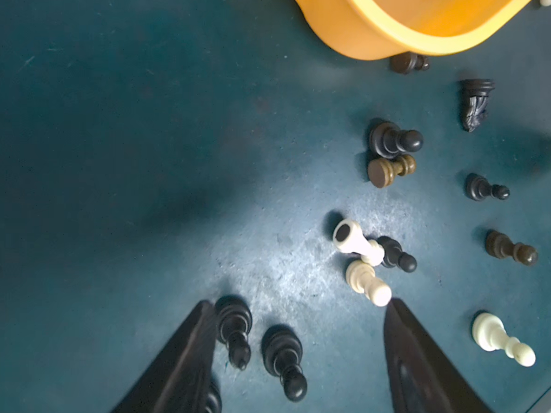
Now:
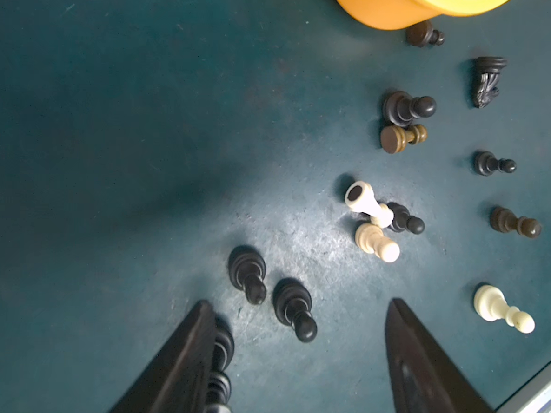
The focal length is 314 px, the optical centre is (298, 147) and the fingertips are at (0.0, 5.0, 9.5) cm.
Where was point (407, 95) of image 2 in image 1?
[393, 126]
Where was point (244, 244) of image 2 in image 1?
[228, 294]
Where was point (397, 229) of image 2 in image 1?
[389, 265]
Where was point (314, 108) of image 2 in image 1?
[296, 145]
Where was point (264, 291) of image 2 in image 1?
[248, 351]
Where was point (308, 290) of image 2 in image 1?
[298, 336]
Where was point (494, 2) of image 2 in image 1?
[473, 39]
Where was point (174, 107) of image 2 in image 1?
[146, 156]
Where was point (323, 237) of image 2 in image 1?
[312, 278]
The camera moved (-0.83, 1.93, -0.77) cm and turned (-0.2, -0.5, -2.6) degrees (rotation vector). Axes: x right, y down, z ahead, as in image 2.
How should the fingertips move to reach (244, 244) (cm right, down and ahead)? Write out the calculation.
Same point in image 1: (228, 294)
Lens distortion: small
Without the rotation = (228, 294) rotated by (0.2, 0.5, 2.6) degrees = (224, 289)
Parallax in y = 289 − 244 = 45 px
Pixels from centre = 289 − 147 = 142 px
Depth = (focal length × move down − pixels from centre × move ahead) ÷ parallax = (314 × 1.93 − 142 × (-0.77)) ÷ 45 = (606.02 − (-109.34)) ÷ 45 = 715.36 ÷ 45 = 15.9 cm
Right of the camera ≈ -2.7 cm
Down from the camera ≈ 4.6 cm
From the fingertips = (right, down, depth) − fingertips = (-2.7, 4.6, 15.9) − (0.0, 5.0, 9.5) = (-2.7, -0.4, 6.4) cm
Between the fingers? no
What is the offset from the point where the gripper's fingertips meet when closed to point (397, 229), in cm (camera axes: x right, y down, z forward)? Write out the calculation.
Same point in image 1: (389, 265)
Lens distortion: small
Without the rotation = (389, 265) rotated by (0.2, 0.5, 2.6) degrees = (386, 268)
Parallax in y = 268 − 229 = 39 px
Pixels from centre = 268 − 147 = 121 px
Depth = (focal length × move down − pixels from centre × move ahead) ÷ parallax = (314 × 1.93 − 121 × (-0.77)) ÷ 39 = (606.02 − (-93.17)) ÷ 39 = 699.19 ÷ 39 = 17.9 cm
Right of the camera ≈ 5.7 cm
Down from the camera ≈ 4.4 cm
From the fingertips = (right, down, depth) − fingertips = (5.7, 4.4, 17.9) − (0.0, 5.0, 9.5) = (5.7, -0.6, 8.4) cm
Between the fingers? no
